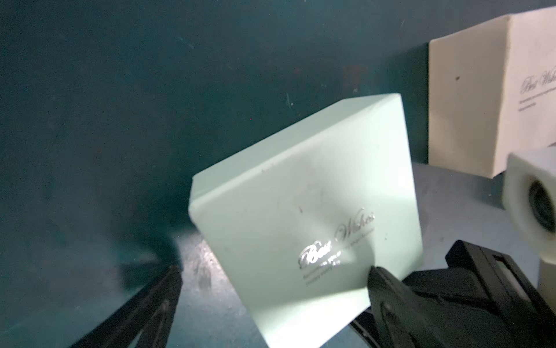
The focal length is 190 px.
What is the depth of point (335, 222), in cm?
8.1
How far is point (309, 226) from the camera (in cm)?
7.7
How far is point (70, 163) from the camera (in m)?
0.08
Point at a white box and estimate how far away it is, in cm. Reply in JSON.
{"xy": [304, 209], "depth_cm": 7.5}
